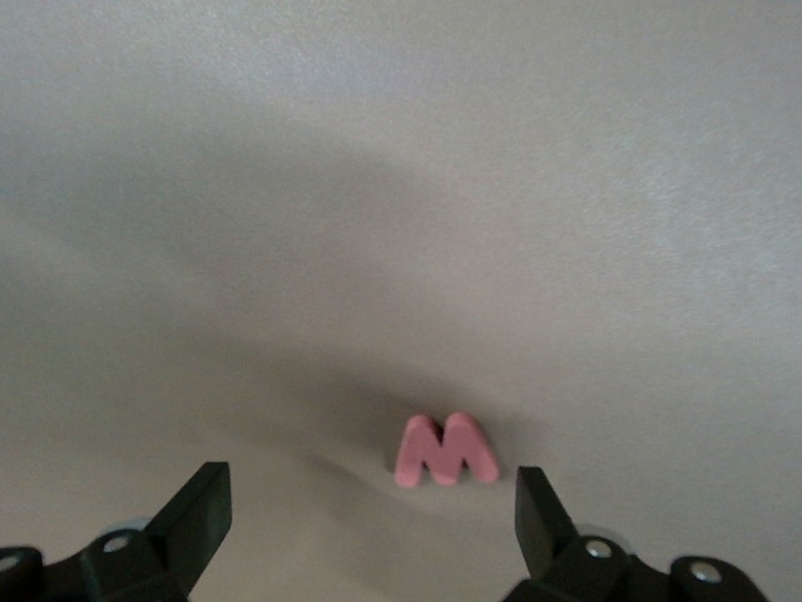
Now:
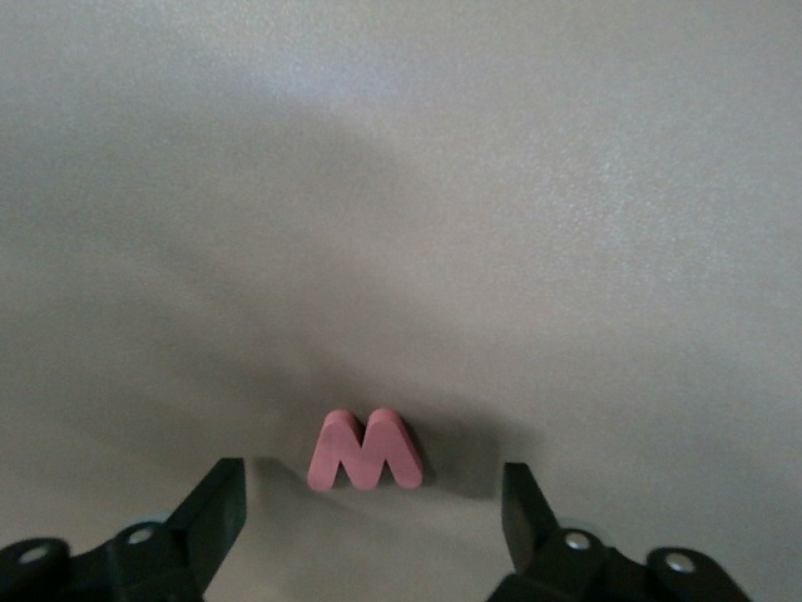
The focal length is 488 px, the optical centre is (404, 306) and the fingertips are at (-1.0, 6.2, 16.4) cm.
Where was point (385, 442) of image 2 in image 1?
[462, 442]
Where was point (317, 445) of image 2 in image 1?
[402, 447]
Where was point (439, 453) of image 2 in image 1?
[507, 452]
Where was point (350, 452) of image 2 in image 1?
[431, 452]
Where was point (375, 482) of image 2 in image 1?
[455, 478]
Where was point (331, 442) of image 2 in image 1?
[414, 443]
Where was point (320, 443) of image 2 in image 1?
[404, 445]
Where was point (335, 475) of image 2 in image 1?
[419, 473]
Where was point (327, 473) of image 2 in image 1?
[412, 471]
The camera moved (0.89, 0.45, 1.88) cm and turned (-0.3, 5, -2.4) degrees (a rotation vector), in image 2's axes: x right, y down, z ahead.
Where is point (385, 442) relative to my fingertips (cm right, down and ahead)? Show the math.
Match in image 1: (462, 442)
Lens distortion: small
Without the rotation = (462, 442) rotated by (0.3, -5, 2.4) degrees = (413, 440)
Parallax in x = 413 − 385 = 28 px
Pixels from centre = 413 − 404 = 9 px
Depth = (focal length × move right − pixels from centre × move ahead) / parallax = (488 × 0.89 − 9 × 1.88) / 28 = (434.32 − 16.92) / 28 = 417.4 / 28 = 14.9 cm
Right of the camera = (x − centre x) × depth / focal length = (385 − 404) × 14.9 / 488 = -0.6 cm
Down from the camera = (y − centre y) × depth / focal length = (442 − 306) × 14.9 / 488 = 4.2 cm
Offset = (right, down, depth) − fingertips = (-0.6, 4.2, 14.9) − (-1.0, 6.2, 16.4) = (0.4, -2.0, -1.5) cm
If I closed now, would that point be between the fingertips? no
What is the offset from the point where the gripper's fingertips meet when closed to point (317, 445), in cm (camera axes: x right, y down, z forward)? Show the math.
Match in image 1: (402, 447)
Lens distortion: small
Without the rotation = (402, 447) rotated by (0.3, -5, 2.4) degrees = (353, 444)
Parallax in x = 353 − 317 = 36 px
Pixels from centre = 353 − 404 = -51 px
Depth = (focal length × move right − pixels from centre × move ahead) / parallax = (488 × 0.89 − (-51) × 1.88) / 36 = (434.32 − (-95.88)) / 36 = 530.2 / 36 = 14.7 cm
Right of the camera = (x − centre x) × depth / focal length = (317 − 404) × 14.7 / 488 = -2.6 cm
Down from the camera = (y − centre y) × depth / focal length = (445 − 306) × 14.7 / 488 = 4.2 cm
Offset = (right, down, depth) − fingertips = (-2.6, 4.2, 14.7) − (-1.0, 6.2, 16.4) = (-1.6, -2.0, -1.7) cm
If I closed now, would that point be between the fingertips? no
